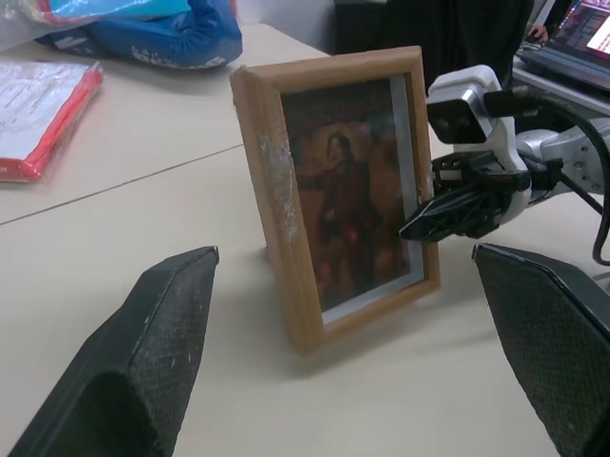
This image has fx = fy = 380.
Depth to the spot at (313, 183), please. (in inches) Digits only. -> 8.2
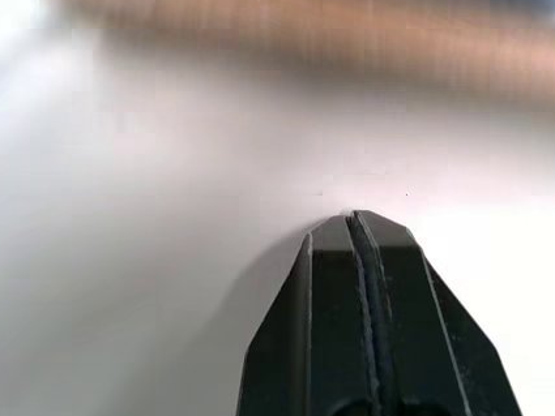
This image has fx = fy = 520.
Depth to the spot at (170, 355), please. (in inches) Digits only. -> 3.9
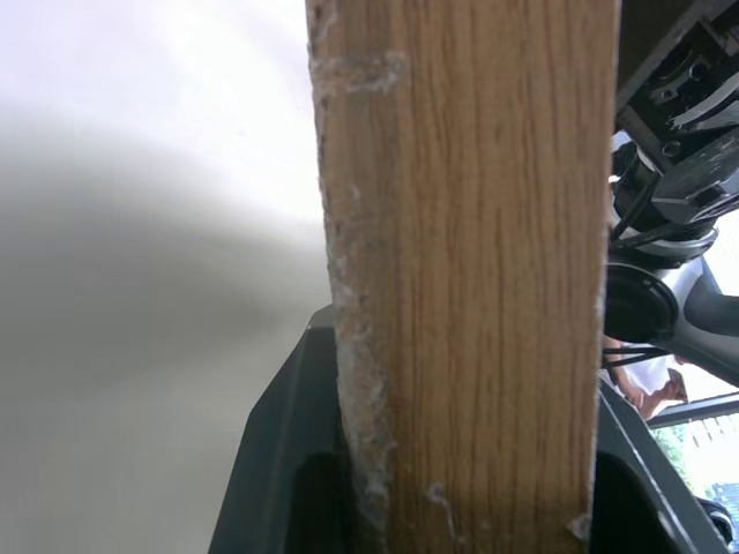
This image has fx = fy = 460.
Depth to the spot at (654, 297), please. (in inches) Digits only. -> 12.0
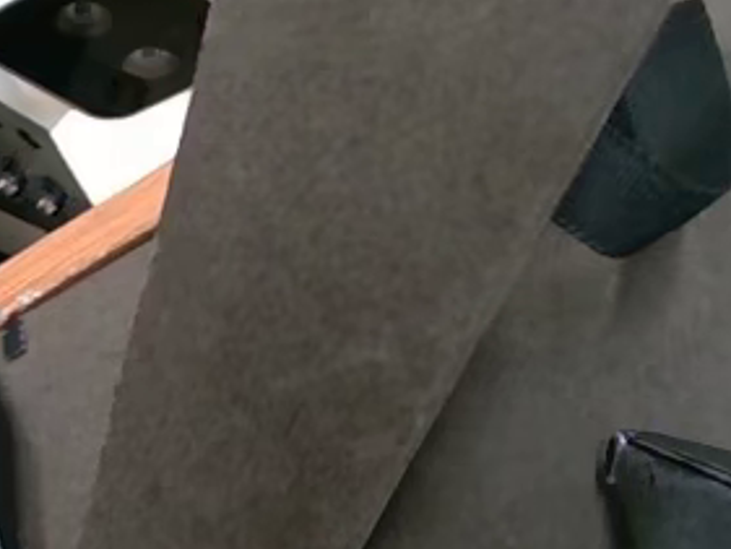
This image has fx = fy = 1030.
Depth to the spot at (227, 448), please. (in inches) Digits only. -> 4.2
